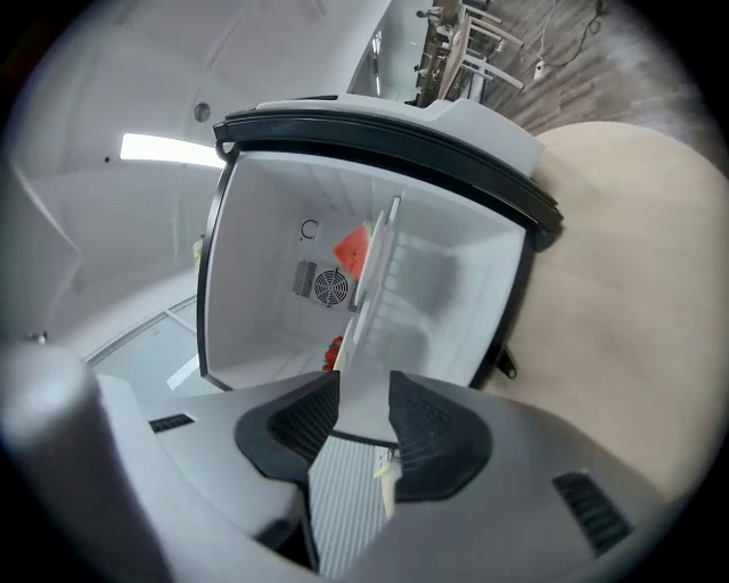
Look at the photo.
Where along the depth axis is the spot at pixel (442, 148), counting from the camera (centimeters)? The spot at pixel (442, 148) sits 13.1 centimeters from the camera.
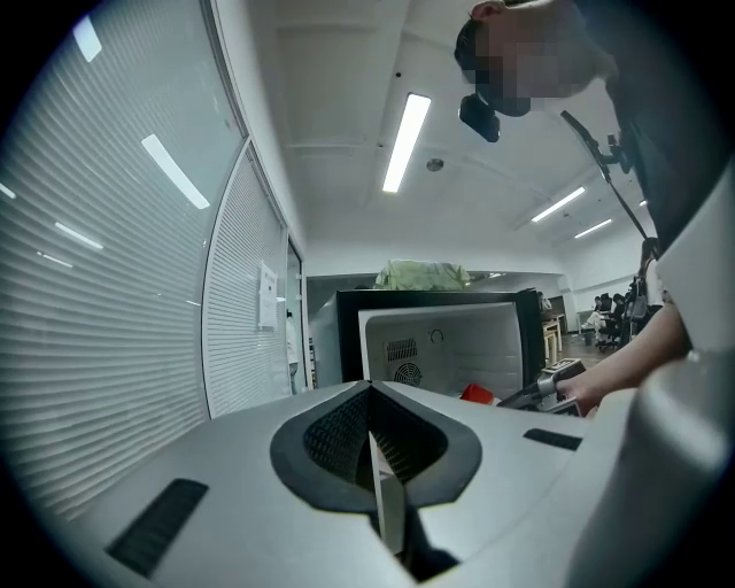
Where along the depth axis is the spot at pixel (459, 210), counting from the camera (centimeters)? The spot at pixel (459, 210) sits 344.5 centimeters from the camera.
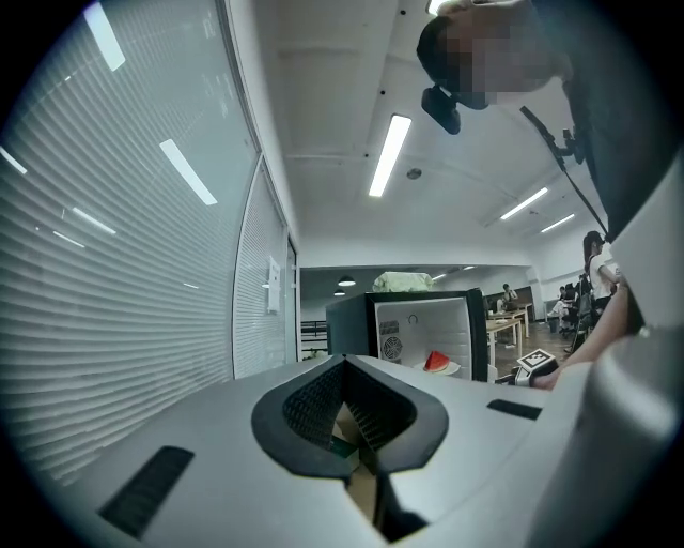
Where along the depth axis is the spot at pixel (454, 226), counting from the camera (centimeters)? The spot at pixel (454, 226) sits 369.0 centimeters from the camera.
